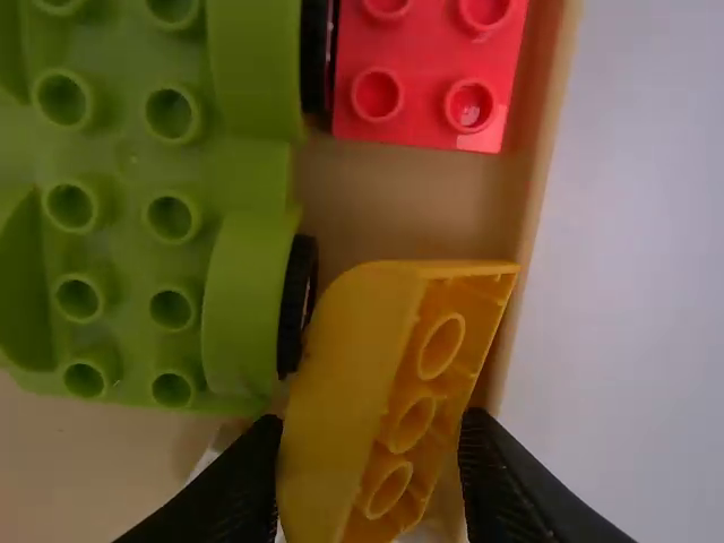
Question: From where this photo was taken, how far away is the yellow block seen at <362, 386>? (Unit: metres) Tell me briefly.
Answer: The yellow block seen at <362, 386> has a depth from the camera of 0.067m.

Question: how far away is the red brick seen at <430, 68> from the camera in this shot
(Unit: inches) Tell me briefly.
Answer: The red brick seen at <430, 68> has a depth from the camera of 2.9in.

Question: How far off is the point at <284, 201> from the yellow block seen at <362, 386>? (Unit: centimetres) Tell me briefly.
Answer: The yellow block seen at <362, 386> and the point at <284, 201> sit about 3.2cm from each other.

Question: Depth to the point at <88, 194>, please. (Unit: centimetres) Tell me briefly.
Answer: From the lens, the point at <88, 194> is about 6.9cm away.

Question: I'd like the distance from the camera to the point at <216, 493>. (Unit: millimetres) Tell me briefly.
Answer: Looking through the camera, the point at <216, 493> is about 61mm away.

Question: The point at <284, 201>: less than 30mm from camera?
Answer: No.

